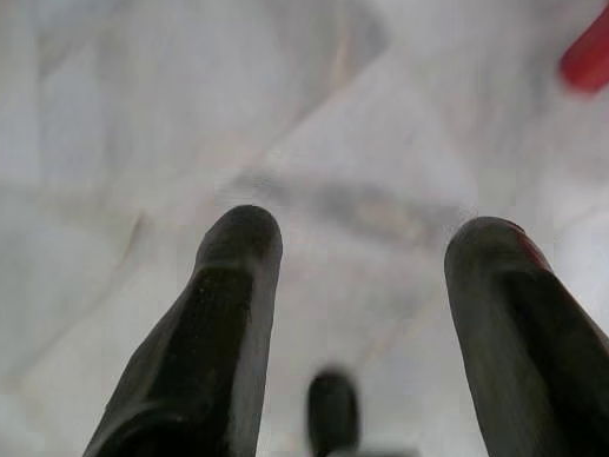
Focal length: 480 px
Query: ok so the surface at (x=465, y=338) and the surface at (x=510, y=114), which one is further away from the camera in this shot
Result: the surface at (x=510, y=114)
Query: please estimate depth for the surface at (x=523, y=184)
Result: 68.0 cm
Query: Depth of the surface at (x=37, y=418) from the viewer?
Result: 66.0 cm
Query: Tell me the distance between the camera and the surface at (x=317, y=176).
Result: 69.6 cm
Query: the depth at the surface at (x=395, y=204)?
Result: 68.1 cm
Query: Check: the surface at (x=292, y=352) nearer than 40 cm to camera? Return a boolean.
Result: false
